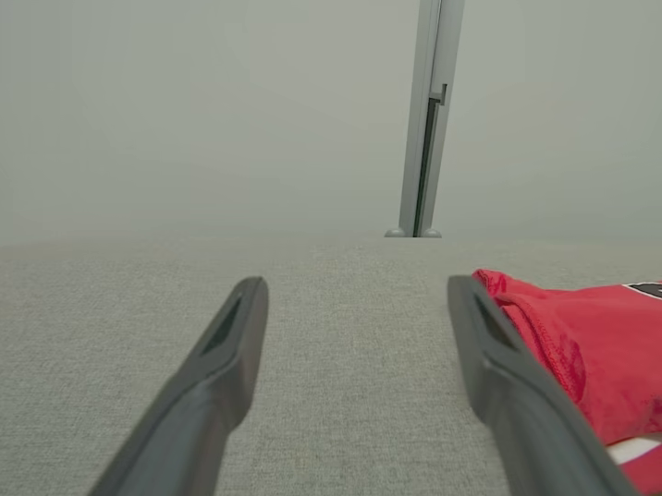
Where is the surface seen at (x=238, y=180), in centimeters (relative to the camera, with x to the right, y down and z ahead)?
(-16.1, -11.8, 81.6)

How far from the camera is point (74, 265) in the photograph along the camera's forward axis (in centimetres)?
43.5

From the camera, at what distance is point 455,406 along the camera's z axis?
260 millimetres

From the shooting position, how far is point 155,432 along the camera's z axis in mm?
66

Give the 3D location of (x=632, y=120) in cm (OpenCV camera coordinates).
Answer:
(53.6, -22.8, 76.1)

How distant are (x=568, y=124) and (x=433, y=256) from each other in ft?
1.65

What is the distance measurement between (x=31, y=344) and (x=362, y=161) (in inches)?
23.30

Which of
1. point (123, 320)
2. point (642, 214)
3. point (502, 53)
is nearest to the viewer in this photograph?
point (123, 320)

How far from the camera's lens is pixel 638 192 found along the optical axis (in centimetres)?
81.8

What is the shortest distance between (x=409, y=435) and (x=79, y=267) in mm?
341

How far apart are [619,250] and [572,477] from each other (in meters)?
0.52

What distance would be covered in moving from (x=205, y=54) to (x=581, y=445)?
781 millimetres

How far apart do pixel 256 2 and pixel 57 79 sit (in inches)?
13.31

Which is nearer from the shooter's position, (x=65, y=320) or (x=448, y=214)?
(x=65, y=320)

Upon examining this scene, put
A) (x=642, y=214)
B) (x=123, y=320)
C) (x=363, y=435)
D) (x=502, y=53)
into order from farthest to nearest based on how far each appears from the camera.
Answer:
(x=642, y=214) → (x=502, y=53) → (x=123, y=320) → (x=363, y=435)

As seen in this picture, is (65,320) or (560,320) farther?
(65,320)

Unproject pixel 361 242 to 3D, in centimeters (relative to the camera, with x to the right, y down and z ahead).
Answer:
(3.4, -0.6, 48.6)

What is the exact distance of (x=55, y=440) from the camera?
9.67 inches

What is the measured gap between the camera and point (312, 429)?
24.7cm

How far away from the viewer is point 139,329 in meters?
0.33

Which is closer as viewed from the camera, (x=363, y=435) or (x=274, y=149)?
(x=363, y=435)

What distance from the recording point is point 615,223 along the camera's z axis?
33.30 inches

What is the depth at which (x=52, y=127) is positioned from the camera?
0.78 m
